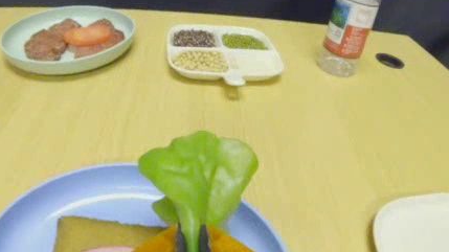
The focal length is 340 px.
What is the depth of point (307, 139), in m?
0.34
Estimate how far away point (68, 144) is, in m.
0.30
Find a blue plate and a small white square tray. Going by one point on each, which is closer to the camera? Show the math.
Blue plate: at (107, 190), depth ≈ 23.9 cm
Small white square tray: at (255, 65), depth ≈ 46.3 cm
Compare the depths: 23.9 < 46.3
Closer to the camera: blue plate
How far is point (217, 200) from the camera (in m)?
0.15
